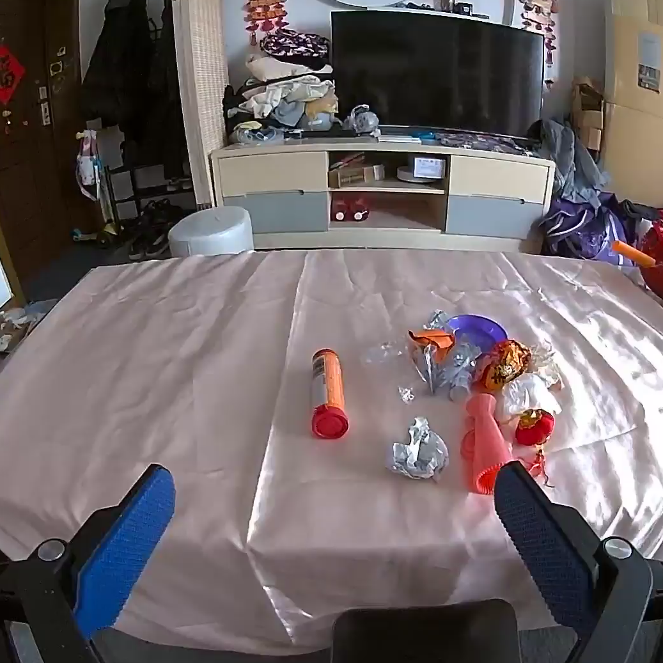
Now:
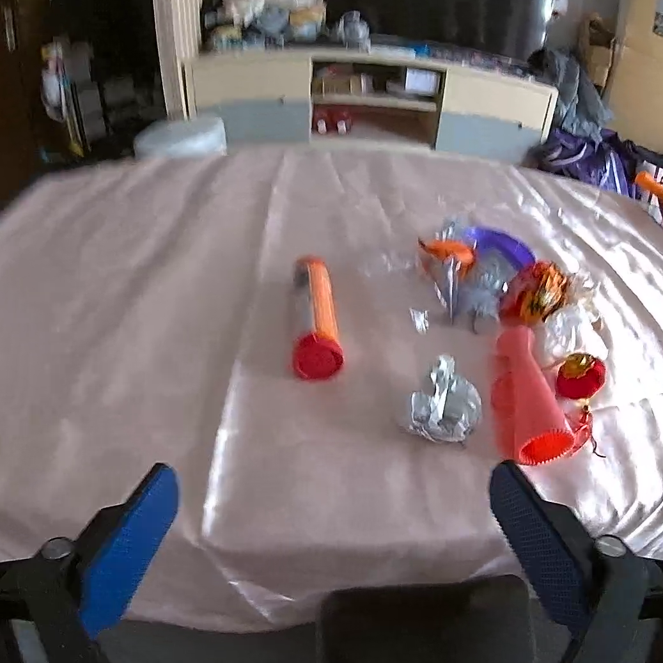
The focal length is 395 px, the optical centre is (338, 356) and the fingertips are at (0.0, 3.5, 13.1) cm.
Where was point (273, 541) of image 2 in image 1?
[293, 546]
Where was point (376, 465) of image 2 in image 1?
[369, 495]
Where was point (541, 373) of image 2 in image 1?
[498, 426]
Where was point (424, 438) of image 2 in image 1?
[404, 475]
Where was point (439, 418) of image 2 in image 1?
[414, 460]
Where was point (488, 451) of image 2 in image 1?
[455, 485]
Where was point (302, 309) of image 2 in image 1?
[318, 388]
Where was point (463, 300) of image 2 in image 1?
[441, 376]
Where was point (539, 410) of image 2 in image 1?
[492, 454]
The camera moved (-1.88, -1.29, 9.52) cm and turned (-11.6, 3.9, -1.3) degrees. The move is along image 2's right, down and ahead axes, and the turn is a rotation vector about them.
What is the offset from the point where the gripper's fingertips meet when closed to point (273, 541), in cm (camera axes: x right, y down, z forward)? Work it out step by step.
In image 1: (293, 546)
Lens distortion: too large to triangulate
Depth by eye ≈ 18.1 cm
Right of the camera ≈ -3.3 cm
Down from the camera ≈ 9.3 cm
Offset = (right, down, depth) - fingertips = (-3.3, 9.3, 18.1) - (0.0, 3.5, 13.1) = (-3.3, 5.8, 5.0) cm
Between the fingers? no
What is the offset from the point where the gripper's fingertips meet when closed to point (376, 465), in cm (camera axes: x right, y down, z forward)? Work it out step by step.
In image 1: (369, 495)
Lens distortion: too large to triangulate
Depth by eye ≈ 20.9 cm
Right of the camera ≈ 2.1 cm
Down from the camera ≈ 6.0 cm
Offset = (right, down, depth) - fingertips = (2.1, 6.0, 20.9) - (0.0, 3.5, 13.1) = (2.1, 2.5, 7.8) cm
Between the fingers? no
